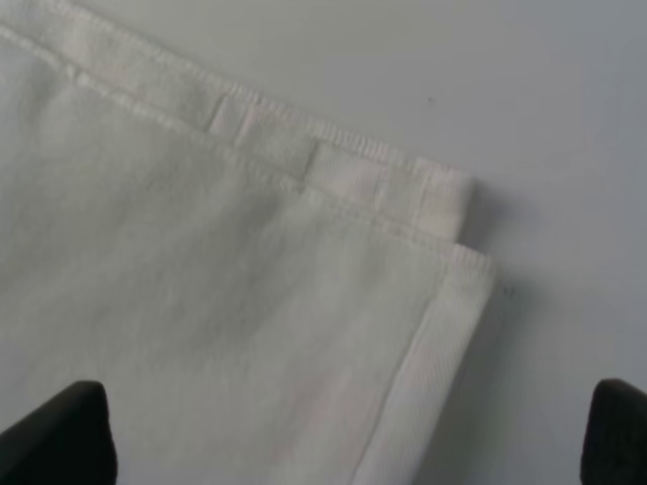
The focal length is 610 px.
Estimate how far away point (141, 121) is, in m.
0.257
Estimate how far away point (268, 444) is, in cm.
23.1
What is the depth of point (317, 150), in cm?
26.1
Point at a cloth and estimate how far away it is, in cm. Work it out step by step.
Pixel: (414, 191)
Opposite edges: (220, 138), (243, 85)
Size in pixels = √((243 − 220)² + (138 − 85)²) = 58 px
Actual size ≈ 2.6 cm
Depth = focal length × actual size / size in pixels = 610 × 2.6 / 58 = 27.3 cm
